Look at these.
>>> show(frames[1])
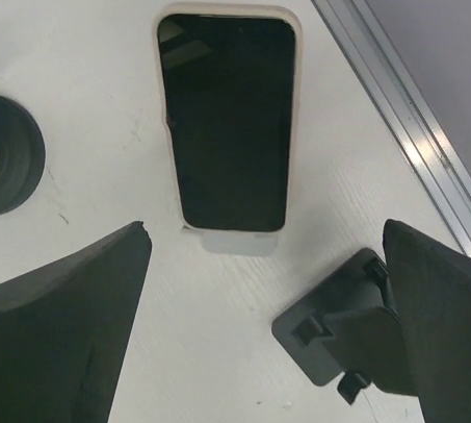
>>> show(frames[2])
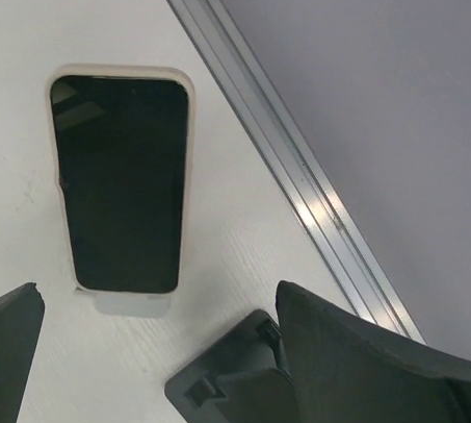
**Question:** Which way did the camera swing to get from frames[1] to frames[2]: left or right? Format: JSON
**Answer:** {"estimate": "right"}

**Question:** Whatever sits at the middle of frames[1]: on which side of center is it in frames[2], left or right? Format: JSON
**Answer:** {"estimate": "left"}

